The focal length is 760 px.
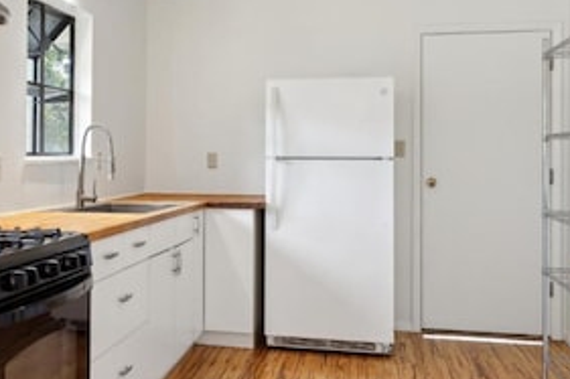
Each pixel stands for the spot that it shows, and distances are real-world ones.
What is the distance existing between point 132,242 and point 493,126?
2753mm

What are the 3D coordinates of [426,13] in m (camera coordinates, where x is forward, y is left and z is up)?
(5.01, -0.89, 1.14)

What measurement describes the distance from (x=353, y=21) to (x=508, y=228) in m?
1.64

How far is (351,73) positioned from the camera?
5068mm

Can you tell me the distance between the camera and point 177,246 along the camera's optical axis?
3.87m

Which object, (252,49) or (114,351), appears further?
(252,49)

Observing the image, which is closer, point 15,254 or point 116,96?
point 15,254

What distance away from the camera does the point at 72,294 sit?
2.29 m

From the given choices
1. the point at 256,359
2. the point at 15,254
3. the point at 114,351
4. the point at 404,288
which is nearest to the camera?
the point at 15,254

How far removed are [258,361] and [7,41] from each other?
222 centimetres

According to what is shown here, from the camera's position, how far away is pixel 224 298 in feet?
14.6

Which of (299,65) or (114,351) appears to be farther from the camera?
(299,65)

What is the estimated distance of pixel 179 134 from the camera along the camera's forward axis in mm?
5234

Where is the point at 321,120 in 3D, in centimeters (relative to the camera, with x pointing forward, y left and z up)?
(440, -20, 40)

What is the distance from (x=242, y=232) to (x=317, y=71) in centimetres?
131

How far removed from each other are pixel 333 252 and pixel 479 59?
5.29 ft

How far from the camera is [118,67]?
4.63m

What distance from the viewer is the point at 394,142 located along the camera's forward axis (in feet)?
15.7

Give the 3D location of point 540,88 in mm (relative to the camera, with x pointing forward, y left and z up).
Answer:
(4937, -1556, 635)

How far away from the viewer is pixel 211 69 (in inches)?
204

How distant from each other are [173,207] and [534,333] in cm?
250

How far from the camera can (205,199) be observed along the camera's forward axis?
15.4ft

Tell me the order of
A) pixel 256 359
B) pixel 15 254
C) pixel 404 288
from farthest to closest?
pixel 404 288, pixel 256 359, pixel 15 254
